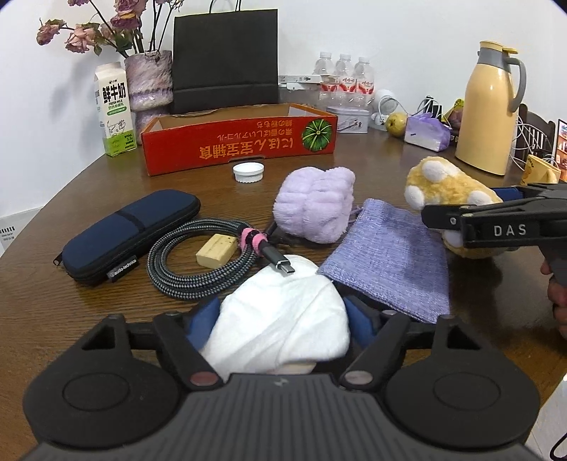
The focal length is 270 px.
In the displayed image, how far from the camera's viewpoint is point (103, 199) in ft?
1.037

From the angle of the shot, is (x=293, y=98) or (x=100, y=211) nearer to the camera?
(x=100, y=211)

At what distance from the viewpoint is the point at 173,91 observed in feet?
1.727

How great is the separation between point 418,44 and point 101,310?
1.027 metres

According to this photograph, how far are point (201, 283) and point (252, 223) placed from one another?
101mm

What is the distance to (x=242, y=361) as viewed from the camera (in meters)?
0.113

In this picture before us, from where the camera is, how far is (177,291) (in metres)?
0.167

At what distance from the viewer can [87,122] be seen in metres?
0.583

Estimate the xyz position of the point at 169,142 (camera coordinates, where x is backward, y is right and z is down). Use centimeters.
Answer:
(-35.2, -16.9, -14.0)

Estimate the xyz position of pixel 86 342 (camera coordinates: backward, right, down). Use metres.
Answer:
(-0.067, -0.067, 0.036)

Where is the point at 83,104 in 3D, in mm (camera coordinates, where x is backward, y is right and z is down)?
(-549, -596, -396)

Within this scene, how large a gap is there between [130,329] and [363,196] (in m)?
0.291

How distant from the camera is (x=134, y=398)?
4.6cm

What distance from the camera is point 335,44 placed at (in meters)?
0.614

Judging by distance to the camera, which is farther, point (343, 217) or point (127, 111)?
point (127, 111)

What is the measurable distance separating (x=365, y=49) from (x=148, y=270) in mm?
827

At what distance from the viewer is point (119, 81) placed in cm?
44.7

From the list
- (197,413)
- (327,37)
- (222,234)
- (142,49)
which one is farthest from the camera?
(327,37)

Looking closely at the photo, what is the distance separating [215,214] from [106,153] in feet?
1.610

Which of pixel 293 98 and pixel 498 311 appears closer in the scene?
pixel 498 311

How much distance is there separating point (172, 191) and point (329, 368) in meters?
0.221

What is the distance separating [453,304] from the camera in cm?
16.3

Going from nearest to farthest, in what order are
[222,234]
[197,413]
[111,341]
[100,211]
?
[197,413] < [111,341] < [222,234] < [100,211]
